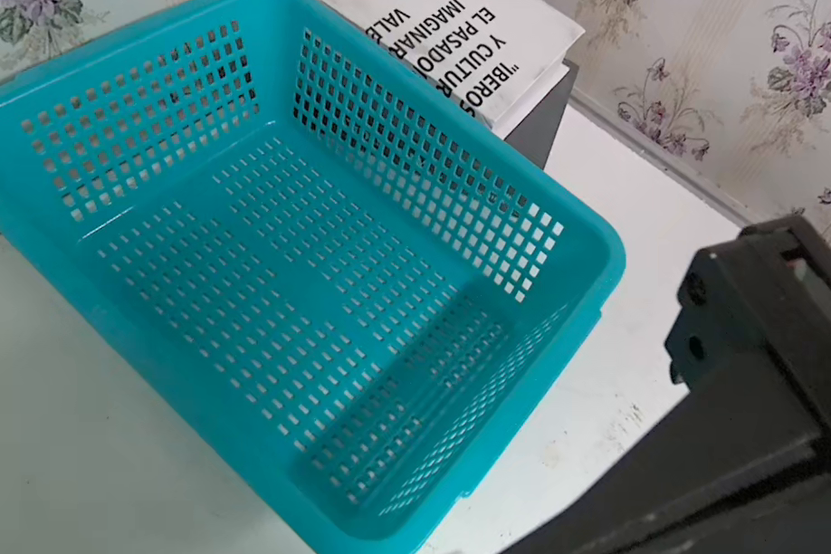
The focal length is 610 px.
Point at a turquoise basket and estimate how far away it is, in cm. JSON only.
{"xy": [348, 281], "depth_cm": 46.2}
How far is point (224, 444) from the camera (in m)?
0.281
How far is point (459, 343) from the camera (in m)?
0.456
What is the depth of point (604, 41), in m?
0.685
